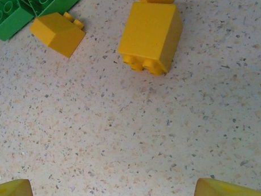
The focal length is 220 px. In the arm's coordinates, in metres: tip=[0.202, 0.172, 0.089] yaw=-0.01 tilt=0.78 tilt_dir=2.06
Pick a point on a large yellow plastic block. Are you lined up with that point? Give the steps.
Large yellow plastic block: at (150, 37)
Spot straight below the gripper: (159, 174)
Gap right in the image ≈ 0.007 m (as if seen from straight overhead; perspective puts the point's pixel left of the landing spot)
Gap up in the image ≈ 0.091 m
Image right, in the arm's axes = (cos(yaw), sin(yaw)) = (cos(-0.01), sin(-0.01)) = (1.000, -0.010)
Image up, in the arm's axes = (-sin(yaw), cos(yaw)) = (0.010, 1.000)
Move = gap right · image right + gap up · image up = 0.007 · (1.000, -0.010) + 0.091 · (0.010, 1.000) = (0.008, 0.091) m
Goal = tip + move = (0.202, 0.172) + (0.008, 0.091) = (0.210, 0.263) m
Distance to move = √(0.008² + 0.091²) = 0.091 m
Lined up (within 0.02 m)? 0.091 ≥ 0.02, so no
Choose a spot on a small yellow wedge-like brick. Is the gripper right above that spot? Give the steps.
Small yellow wedge-like brick: at (59, 33)
Spot straight below the gripper: (159, 174)
Gap right in the image ≈ -0.071 m
Gap up in the image ≈ 0.116 m
Image right, in the arm's axes = (cos(yaw), sin(yaw)) = (cos(-0.01), sin(-0.01)) = (1.000, -0.010)
Image up, in the arm's axes = (-sin(yaw), cos(yaw)) = (0.010, 1.000)
Move = gap right · image right + gap up · image up = -0.071 · (1.000, -0.010) + 0.116 · (0.010, 1.000) = (-0.070, 0.117) m
Goal = tip + move = (0.202, 0.172) + (-0.070, 0.117) = (0.132, 0.289) m
Distance to move = √((-0.070)² + 0.117²) = 0.136 m
Lined up (within 0.02 m)? 0.136 ≥ 0.02, so no
